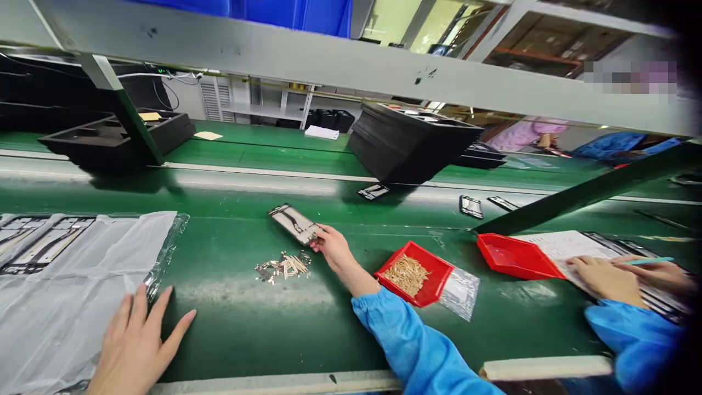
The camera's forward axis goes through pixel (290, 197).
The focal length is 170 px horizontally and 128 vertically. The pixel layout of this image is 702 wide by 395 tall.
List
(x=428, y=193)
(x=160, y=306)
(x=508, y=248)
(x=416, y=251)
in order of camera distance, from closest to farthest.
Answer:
(x=160, y=306) → (x=416, y=251) → (x=508, y=248) → (x=428, y=193)

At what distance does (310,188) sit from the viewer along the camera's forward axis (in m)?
0.671

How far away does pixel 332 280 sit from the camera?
395 millimetres

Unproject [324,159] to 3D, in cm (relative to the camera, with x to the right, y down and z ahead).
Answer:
(17.4, -26.0, 88.7)

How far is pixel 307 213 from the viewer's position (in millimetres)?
562

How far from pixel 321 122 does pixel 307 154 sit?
1.717 m

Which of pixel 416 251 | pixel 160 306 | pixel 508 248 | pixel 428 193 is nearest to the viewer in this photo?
pixel 160 306

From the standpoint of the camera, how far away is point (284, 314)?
0.333 meters

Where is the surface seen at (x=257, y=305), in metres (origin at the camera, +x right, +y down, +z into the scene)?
(-0.067, 0.287, 0.339)

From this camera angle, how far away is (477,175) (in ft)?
3.443

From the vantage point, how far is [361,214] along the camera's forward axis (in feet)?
1.949

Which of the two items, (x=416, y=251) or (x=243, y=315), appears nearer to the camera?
(x=243, y=315)

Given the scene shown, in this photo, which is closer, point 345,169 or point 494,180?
point 345,169

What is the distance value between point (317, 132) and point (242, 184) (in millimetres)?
827

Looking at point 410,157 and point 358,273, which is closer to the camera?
point 358,273

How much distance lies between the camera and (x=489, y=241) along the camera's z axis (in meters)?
0.529

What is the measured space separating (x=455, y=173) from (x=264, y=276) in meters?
1.288

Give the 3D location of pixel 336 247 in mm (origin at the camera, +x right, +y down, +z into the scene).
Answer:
(96, 142, 362)

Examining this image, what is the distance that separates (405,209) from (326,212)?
1.054ft

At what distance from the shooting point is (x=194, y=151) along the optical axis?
0.785m

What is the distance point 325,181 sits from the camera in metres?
0.728

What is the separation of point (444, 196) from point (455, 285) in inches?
20.98

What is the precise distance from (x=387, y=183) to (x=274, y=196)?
52.5 cm
